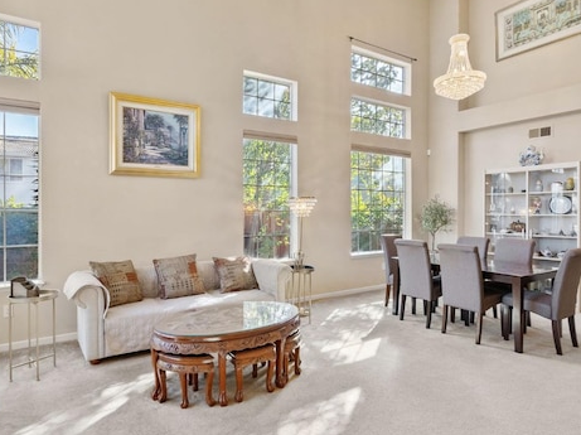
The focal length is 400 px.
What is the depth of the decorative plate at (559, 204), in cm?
568.8
